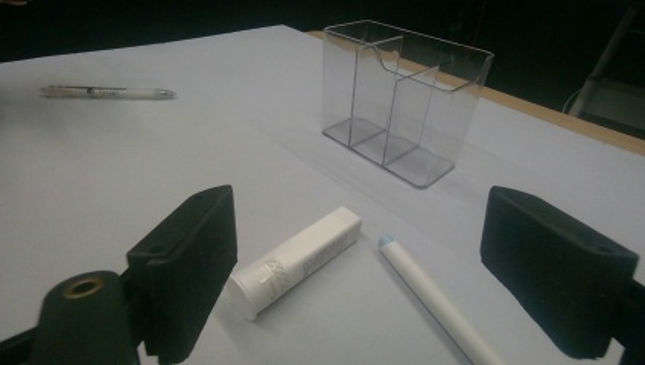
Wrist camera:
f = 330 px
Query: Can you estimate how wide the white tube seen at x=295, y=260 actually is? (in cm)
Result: 2.4 cm
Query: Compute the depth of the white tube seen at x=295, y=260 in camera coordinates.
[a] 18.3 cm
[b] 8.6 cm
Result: [a] 18.3 cm
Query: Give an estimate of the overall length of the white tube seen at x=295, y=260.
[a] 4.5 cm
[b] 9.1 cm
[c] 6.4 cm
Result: [b] 9.1 cm
